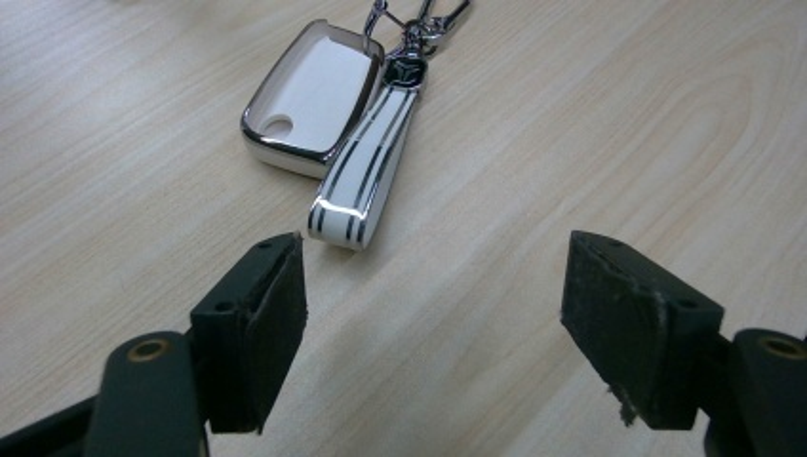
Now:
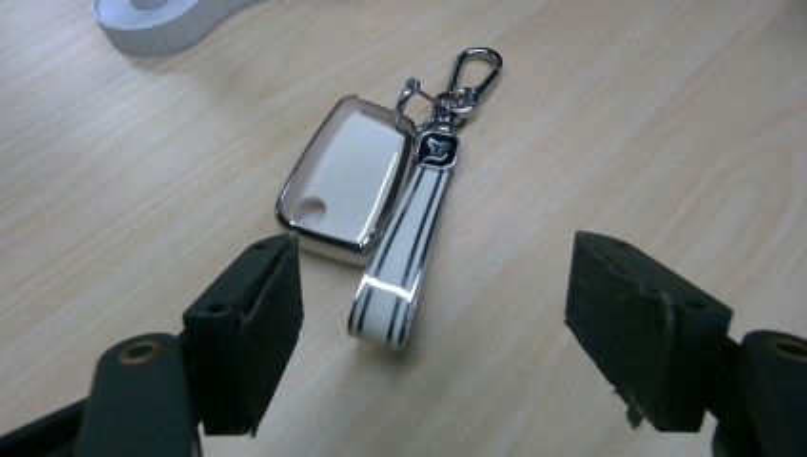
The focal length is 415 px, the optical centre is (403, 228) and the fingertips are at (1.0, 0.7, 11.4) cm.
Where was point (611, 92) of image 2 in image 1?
[581, 24]
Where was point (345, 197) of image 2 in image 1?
[312, 115]
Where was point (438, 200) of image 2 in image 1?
[401, 121]
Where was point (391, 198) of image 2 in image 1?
[354, 117]
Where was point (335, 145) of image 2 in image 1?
[304, 68]
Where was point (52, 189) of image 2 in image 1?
[15, 113]
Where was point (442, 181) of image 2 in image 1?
[408, 102]
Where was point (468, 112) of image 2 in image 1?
[438, 39]
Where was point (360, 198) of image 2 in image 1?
[327, 117]
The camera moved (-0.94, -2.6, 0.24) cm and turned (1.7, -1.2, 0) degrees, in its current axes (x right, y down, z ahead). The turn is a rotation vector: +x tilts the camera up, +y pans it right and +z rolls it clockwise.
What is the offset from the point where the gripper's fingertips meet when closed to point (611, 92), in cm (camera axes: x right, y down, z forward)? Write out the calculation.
Same point in image 1: (581, 24)
Lens distortion: small
Without the rotation = (581, 24) rotated by (-1.7, 1.2, 0) degrees = (589, 37)
Parallax in y = 37 − 92 = -55 px
Pixels from centre = 37 − 228 = -191 px
Depth = (focal length × move down − pixels from centre × move ahead) ÷ parallax = (415 × (-2.6) − (-191) × 0.24) ÷ (-55) = (-1079 − (-45.84)) ÷ (-55) = -1033.16 ÷ (-55) = 18.8 cm
Right of the camera = (x − centre x) × depth ÷ focal length = (611 − 403) × 18.8 ÷ 415 = 9.4 cm
Down from the camera = (y − centre y) × depth ÷ focal length = (92 − 228) × 18.8 ÷ 415 = -6.2 cm
Offset = (right, down, depth) − fingertips = (9.4, -6.2, 18.8) − (1.0, 0.7, 11.4) = (8.4, -6.9, 7.4) cm
Between the fingers? no
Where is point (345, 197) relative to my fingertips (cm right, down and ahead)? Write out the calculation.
Same point in image 1: (312, 115)
Lens distortion: small
Without the rotation = (312, 115) rotated by (-1.7, 1.2, 0) degrees = (322, 129)
Parallax in y = 129 − 197 = -68 px
Pixels from centre = 129 − 228 = -99 px
Depth = (focal length × move down − pixels from centre × move ahead) ÷ parallax = (415 × (-2.6) − (-99) × 0.24) ÷ (-68) = (-1079 − (-23.76)) ÷ (-68) = -1055.24 ÷ (-68) = 15.5 cm
Right of the camera = (x − centre x) × depth ÷ focal length = (345 − 403) × 15.5 ÷ 415 = -2.2 cm
Down from the camera = (y − centre y) × depth ÷ focal length = (197 − 228) × 15.5 ÷ 415 = -1.2 cm
Offset = (right, down, depth) − fingertips = (-2.2, -1.2, 15.5) − (1.0, 0.7, 11.4) = (-3.2, -1.9, 4.1) cm
Between the fingers? no
